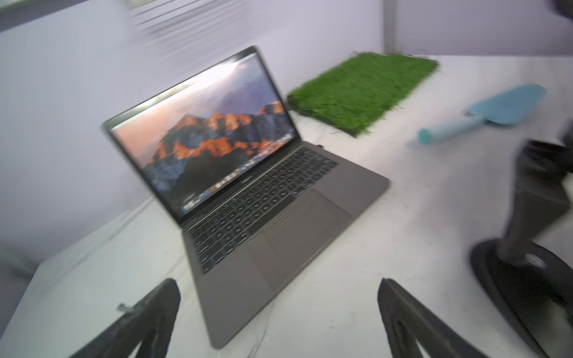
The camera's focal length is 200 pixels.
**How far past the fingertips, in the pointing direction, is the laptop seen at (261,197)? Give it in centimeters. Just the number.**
24.8

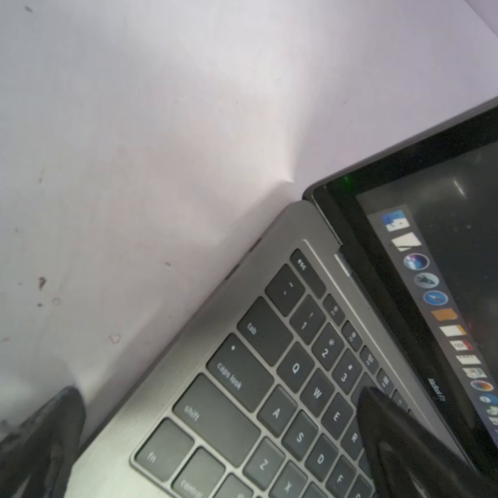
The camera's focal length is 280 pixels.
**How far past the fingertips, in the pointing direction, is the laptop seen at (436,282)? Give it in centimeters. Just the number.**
4.3

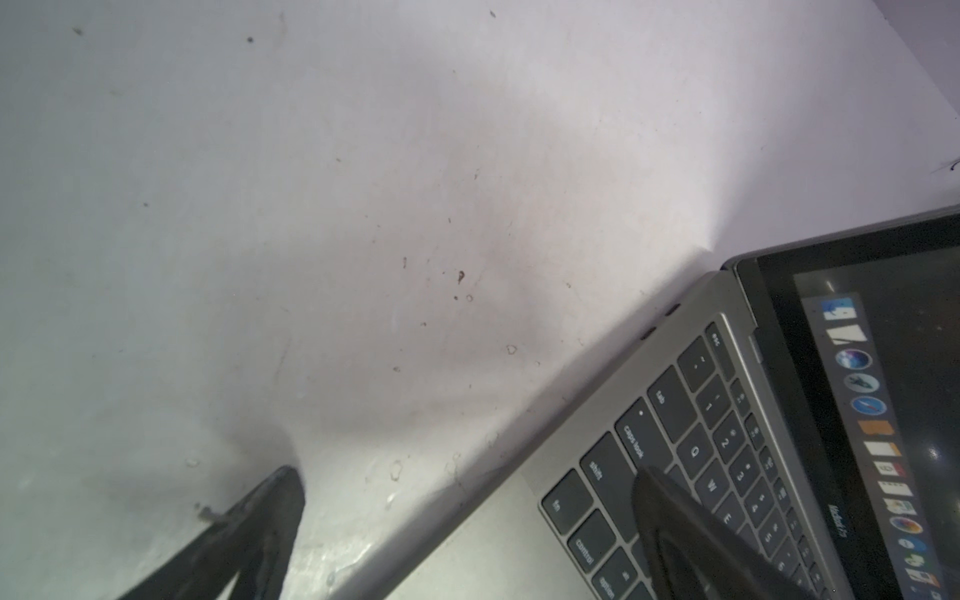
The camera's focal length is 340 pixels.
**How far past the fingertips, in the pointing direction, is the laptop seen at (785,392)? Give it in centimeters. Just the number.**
5.7

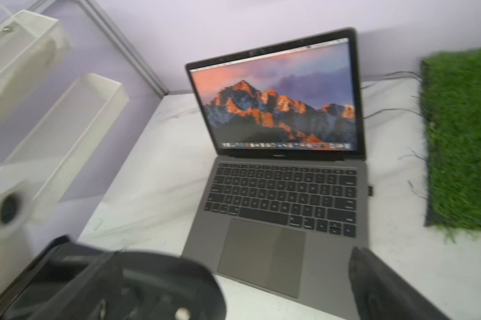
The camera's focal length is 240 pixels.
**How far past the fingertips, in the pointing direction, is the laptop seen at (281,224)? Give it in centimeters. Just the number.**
23.1

